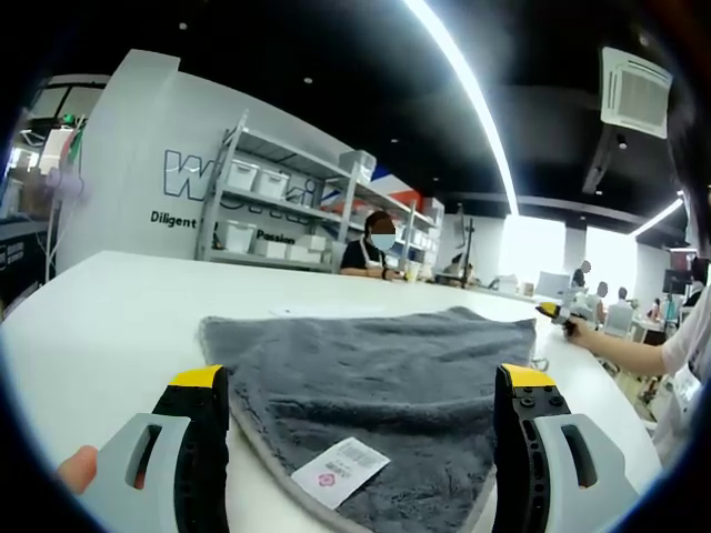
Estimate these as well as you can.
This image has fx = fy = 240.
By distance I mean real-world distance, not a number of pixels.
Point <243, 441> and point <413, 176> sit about 513 centimetres from each other.
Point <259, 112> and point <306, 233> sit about 178 centimetres from each other.
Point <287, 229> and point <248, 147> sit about 120 centimetres from each other.
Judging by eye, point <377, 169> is 421 centimetres from the camera.
